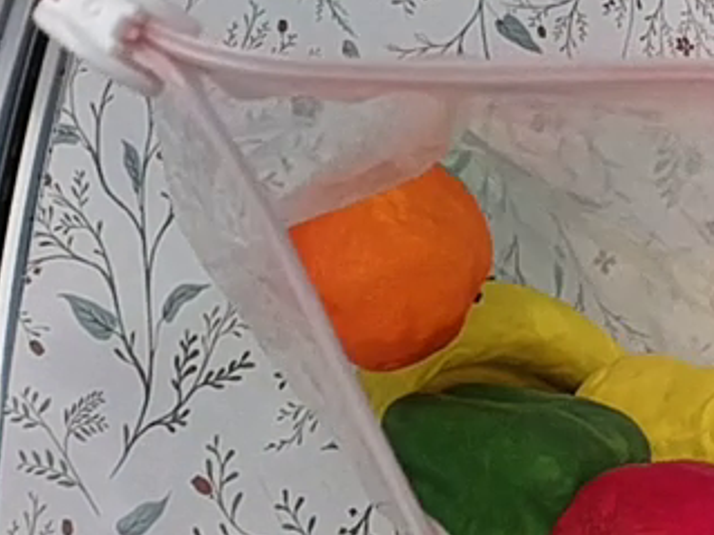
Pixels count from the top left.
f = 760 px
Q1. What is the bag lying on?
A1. A white surface with a plant pattern

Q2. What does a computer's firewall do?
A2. It filters network traffic to block unwanted connections.

Q3. Pixel [598, 213] is how far from the camera? Measure in centimeters.
A3. Approximately 41.4 cm

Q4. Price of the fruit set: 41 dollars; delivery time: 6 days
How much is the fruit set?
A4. The fruit set costs 41 dollars.

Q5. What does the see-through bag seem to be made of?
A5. Thin frosted plastic

Q6. Estimate depth: pixel [341, 274]. Measure in centimeters.
A6. Approximately 22.5 cm

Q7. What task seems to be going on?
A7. Bagging or unbagging fake produce

Q8. What's the camera depth reading for the green pepper at [504, 466]? Measure in centimeters.
A8. Approximately 20.7 cm

Q9. how far between pixel [48, 480] and the green pepper at [504, 466]
Measure in centimeters.
A9. Approximately 23.6 cm

